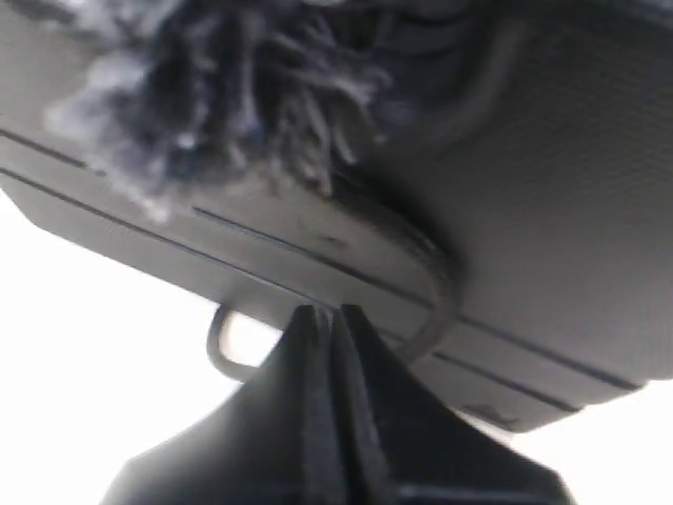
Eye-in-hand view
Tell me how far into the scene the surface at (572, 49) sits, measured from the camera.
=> 0.071 meters.
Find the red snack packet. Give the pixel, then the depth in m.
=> I can't spot any red snack packet.
